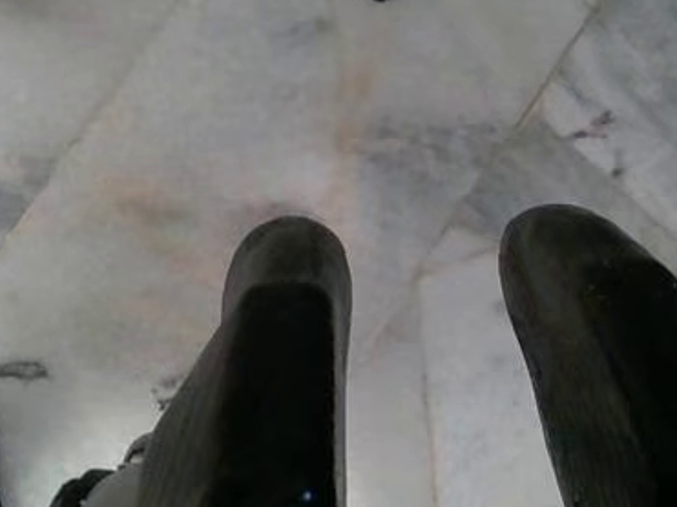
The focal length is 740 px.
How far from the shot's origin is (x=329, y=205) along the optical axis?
2.146ft

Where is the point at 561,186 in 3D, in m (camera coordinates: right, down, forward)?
(0.199, -0.060, 0.660)

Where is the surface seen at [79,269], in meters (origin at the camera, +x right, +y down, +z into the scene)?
(-0.227, 0.013, 0.649)

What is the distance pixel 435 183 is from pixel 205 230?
0.207 metres

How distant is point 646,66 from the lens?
0.663 meters

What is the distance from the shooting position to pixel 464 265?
65.6 cm

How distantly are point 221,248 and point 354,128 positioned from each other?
0.521 ft

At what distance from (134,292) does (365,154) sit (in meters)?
0.237

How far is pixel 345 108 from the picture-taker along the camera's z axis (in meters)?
0.655

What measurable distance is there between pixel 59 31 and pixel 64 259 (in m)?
0.204

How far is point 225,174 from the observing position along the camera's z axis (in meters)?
0.652

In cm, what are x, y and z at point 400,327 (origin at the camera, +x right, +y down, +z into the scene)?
(5.4, 6.4, 65.5)

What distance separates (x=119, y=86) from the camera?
0.651 metres

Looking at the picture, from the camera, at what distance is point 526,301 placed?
0.090 meters

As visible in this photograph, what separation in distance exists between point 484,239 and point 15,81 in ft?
1.444

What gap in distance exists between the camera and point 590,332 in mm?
72

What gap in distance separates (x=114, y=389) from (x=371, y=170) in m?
0.294

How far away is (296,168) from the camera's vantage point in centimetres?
65.4
